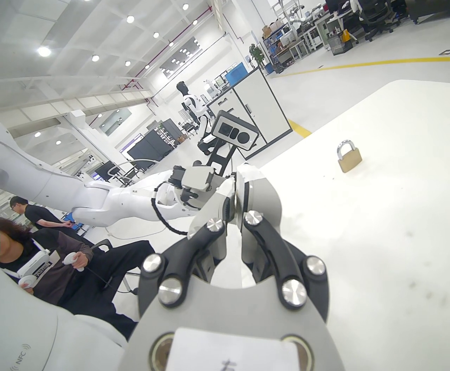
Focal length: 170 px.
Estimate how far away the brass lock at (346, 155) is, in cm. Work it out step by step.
Physical size ≈ 4.3 cm
Opposite edges: (338, 159), (359, 150)
Apparent size = √((359 − 338)² + (159 − 150)²) = 23 px
Distance = focal length × physical size ÷ apparent size = 170 × 4.3 ÷ 23 = 31.8 cm
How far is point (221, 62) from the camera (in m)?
5.829
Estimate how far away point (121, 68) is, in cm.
535.5
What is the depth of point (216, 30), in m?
5.595
